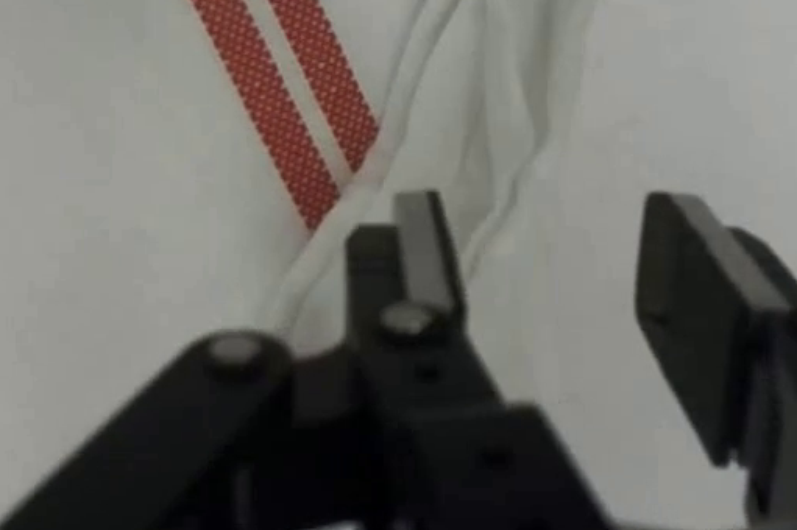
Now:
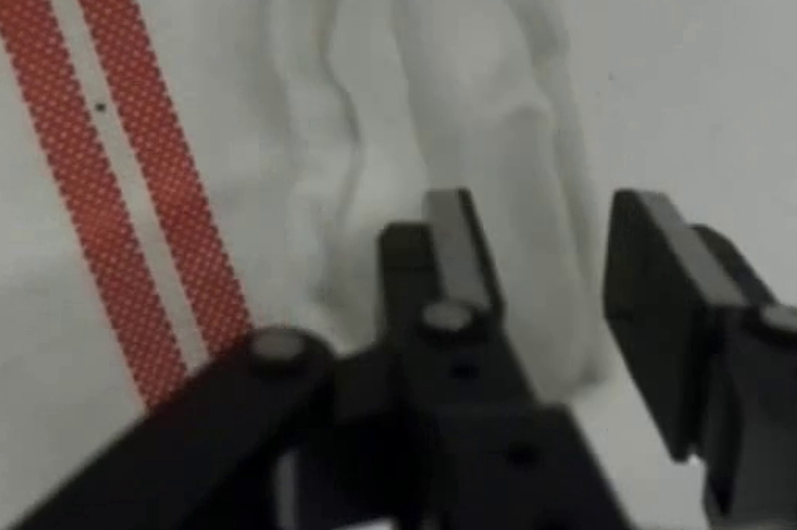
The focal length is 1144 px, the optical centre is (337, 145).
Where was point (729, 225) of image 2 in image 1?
out of view
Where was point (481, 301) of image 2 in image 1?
on the gripper
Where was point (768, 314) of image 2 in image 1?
on the gripper
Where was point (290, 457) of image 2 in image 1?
on the gripper
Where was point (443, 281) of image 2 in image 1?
on the gripper
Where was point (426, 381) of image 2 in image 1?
on the gripper
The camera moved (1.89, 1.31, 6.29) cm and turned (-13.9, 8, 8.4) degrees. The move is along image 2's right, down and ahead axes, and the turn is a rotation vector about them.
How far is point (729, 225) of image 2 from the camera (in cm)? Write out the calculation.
Same point in image 1: out of view, so can't triangulate
Estimated depth ≈ 28.4 cm
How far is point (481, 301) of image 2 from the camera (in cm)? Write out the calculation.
Same point in image 1: it moves with the camera, so can't triangulate
Estimated depth ≈ 13.5 cm
